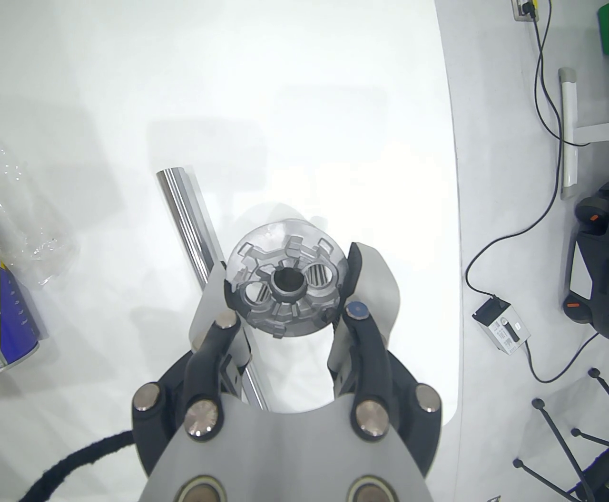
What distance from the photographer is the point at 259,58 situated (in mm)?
126

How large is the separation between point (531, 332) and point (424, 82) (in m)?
1.32

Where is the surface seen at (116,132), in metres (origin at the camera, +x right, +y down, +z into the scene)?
(-0.109, -0.073, 0.130)

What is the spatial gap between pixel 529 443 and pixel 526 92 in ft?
5.85

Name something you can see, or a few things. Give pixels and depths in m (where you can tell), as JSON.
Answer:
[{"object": "clear plastic bag", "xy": [37, 237]}, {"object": "small power adapter", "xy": [500, 327], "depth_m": 0.830}, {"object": "polished steel rod", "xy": [187, 214], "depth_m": 0.140}, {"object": "round metal hub", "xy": [285, 280]}]

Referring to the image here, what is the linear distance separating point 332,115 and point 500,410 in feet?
5.25

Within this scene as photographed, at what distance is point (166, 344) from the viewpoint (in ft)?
0.57

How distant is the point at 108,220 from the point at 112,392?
0.470 feet

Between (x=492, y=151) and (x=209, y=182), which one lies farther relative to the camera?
(x=492, y=151)

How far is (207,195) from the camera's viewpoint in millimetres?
146

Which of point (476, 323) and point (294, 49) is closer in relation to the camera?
point (294, 49)

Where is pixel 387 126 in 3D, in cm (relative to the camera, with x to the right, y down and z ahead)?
(5.8, -8.3, 14.4)

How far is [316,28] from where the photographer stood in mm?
124

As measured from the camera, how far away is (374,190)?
155 mm

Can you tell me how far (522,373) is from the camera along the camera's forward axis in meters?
1.01

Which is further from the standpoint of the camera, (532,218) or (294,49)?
(532,218)

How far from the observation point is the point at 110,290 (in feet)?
0.52

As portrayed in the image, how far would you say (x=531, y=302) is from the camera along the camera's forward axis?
0.91 m
